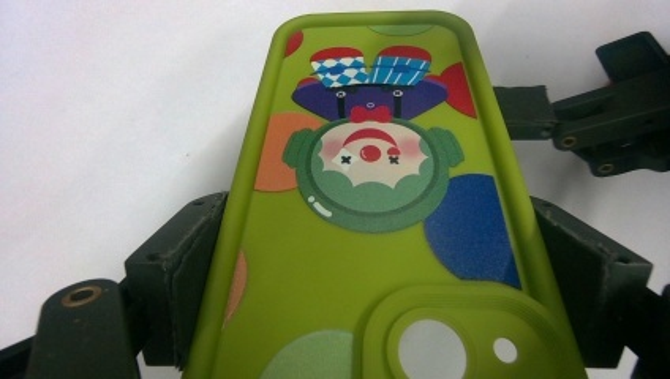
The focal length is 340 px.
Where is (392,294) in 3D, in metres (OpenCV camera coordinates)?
(0.011, 0.021, 0.067)

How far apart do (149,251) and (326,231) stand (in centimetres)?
3.6

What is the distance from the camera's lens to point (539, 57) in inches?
9.36

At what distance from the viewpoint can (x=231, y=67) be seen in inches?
8.53

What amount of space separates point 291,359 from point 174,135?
165 millimetres

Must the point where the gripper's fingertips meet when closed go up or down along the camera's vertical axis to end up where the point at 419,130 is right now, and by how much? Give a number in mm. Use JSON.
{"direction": "up", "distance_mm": 23}

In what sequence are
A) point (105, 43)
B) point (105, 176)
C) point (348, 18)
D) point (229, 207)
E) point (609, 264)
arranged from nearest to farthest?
point (609, 264) → point (229, 207) → point (348, 18) → point (105, 176) → point (105, 43)

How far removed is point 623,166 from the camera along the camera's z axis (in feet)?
0.453

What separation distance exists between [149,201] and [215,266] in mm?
123

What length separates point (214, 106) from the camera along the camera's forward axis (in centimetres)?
20.3

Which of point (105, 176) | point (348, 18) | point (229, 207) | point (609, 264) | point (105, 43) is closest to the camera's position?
point (609, 264)

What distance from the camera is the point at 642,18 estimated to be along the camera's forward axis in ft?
0.863

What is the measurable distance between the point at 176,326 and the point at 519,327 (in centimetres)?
6.4

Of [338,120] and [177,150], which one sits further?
[177,150]

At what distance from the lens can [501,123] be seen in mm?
90

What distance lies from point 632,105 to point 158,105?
0.738 feet

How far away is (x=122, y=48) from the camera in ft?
0.715

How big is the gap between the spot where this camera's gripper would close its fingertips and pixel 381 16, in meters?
0.071

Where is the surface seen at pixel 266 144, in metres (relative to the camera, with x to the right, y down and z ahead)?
(-0.018, -0.012, 0.092)

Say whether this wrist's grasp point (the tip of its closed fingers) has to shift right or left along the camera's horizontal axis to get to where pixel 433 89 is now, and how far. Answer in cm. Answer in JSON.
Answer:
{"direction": "right", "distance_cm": 1.9}

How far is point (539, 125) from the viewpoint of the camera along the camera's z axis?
0.381ft

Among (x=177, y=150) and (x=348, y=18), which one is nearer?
(x=348, y=18)

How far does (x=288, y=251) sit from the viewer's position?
0.076 meters

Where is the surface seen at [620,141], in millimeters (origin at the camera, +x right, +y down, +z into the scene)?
(112, -19, 133)

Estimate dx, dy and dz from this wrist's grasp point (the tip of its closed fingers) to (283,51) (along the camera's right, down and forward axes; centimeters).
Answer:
(-2.7, -5.4, 0.1)

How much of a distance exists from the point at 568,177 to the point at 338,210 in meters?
0.179

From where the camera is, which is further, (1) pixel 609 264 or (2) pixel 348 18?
(2) pixel 348 18
